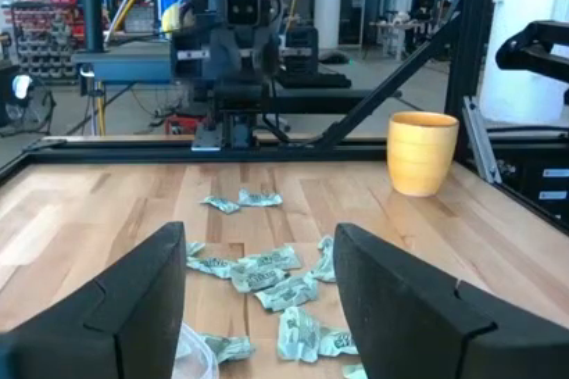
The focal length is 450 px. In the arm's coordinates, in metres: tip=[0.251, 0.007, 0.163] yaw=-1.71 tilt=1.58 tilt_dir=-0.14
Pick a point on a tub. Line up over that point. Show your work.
Tub: pixel (196, 357)
Where the gripper would land: below the image
Gap right in the image ≈ -0.026 m
Gap up in the image ≈ 0.128 m
Image right, in the arm's axes = (cos(yaw), sin(yaw)) = (cos(-1.71), sin(-1.71)) = (-0.139, -0.990)
Image up, in the arm's axes = (-sin(yaw), cos(yaw)) = (0.990, -0.139)
Move = gap right · image right + gap up · image up = -0.026 · (-0.139, -0.990) + 0.128 · (0.990, -0.139) = (0.130, 0.008) m
Target = tip + move = (0.251, 0.007) + (0.130, 0.008) = (0.381, 0.015) m
Distance to move = √(0.130² + 0.008²) = 0.130 m
Lined up already (within 0.02 m)? 0.130 ≥ 0.02, so no
